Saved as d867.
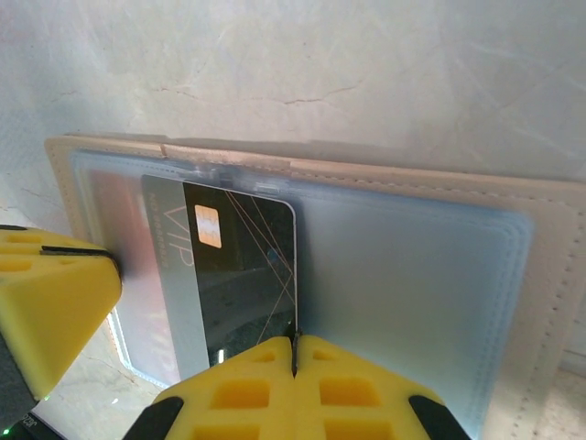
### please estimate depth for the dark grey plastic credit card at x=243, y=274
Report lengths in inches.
Around 4.1 in

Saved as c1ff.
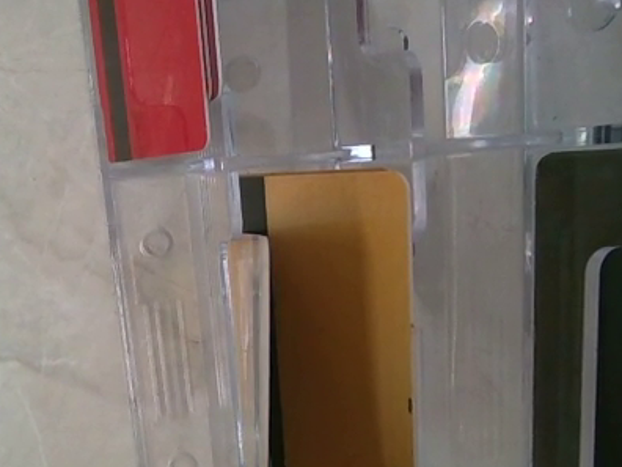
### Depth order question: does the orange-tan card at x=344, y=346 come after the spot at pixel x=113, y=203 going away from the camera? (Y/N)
N

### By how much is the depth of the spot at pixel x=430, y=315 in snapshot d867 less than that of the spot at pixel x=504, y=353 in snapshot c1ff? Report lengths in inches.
3.3 in

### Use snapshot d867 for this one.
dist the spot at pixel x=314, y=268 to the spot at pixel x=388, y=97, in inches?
Around 1.8 in

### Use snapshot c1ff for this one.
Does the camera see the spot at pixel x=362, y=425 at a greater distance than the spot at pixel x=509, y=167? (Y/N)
N

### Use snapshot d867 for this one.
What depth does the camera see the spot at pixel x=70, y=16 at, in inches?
Around 4.1 in

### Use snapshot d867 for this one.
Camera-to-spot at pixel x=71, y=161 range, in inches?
Around 5.2 in

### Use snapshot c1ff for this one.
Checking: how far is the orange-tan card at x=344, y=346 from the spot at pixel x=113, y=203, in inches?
Around 3.3 in

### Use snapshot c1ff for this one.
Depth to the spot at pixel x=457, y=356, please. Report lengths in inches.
Around 6.7 in

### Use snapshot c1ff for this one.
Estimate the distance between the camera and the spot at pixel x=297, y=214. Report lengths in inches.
Around 3.8 in

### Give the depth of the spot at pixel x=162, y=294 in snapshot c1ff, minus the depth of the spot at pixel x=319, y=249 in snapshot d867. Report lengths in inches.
2.5 in

